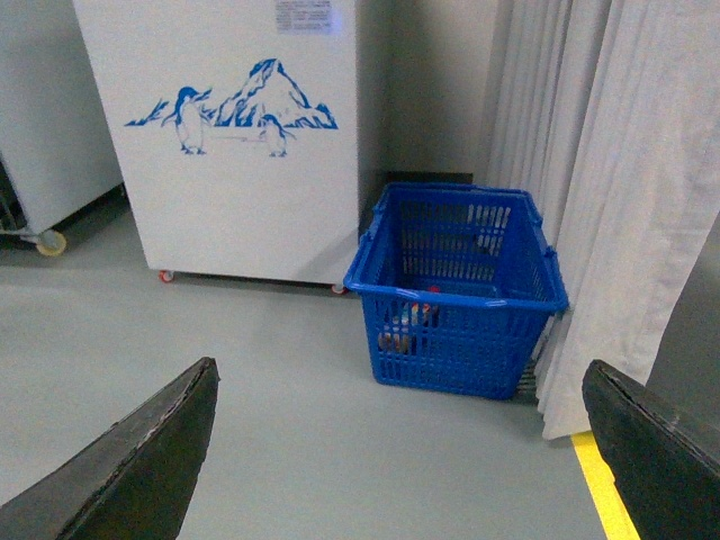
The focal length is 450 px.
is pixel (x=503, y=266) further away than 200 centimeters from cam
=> nope
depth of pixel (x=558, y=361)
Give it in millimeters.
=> 696 millimeters
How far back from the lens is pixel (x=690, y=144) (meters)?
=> 0.48 meters
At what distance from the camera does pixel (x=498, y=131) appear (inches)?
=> 46 inches
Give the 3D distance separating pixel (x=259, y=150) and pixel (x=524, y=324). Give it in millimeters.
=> 600 millimeters
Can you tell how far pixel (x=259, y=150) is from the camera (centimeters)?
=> 90 centimeters
